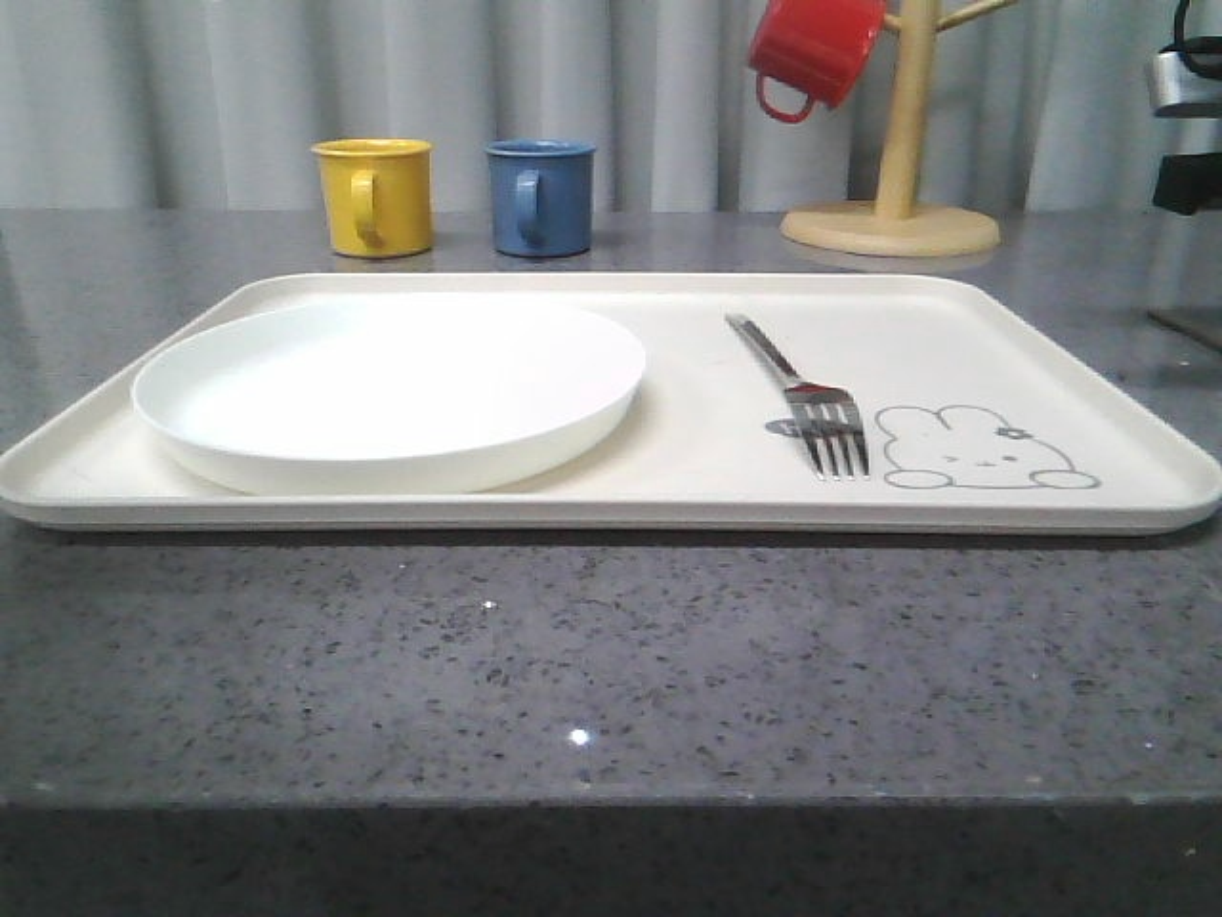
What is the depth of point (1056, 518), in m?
0.264
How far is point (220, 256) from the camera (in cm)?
85.9
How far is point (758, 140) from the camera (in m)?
0.773
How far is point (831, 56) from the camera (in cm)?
61.0
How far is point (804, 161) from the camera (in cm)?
76.1
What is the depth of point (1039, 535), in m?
0.273
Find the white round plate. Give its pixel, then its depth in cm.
(222, 398), 37.0 cm
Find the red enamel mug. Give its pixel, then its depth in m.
(818, 50), 0.609 m
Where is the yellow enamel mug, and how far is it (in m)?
(377, 190), 0.589 m
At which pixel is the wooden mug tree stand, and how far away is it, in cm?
(894, 226), 66.5 cm
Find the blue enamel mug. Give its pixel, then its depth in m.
(541, 191), 0.594 m
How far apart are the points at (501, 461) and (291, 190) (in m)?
0.579
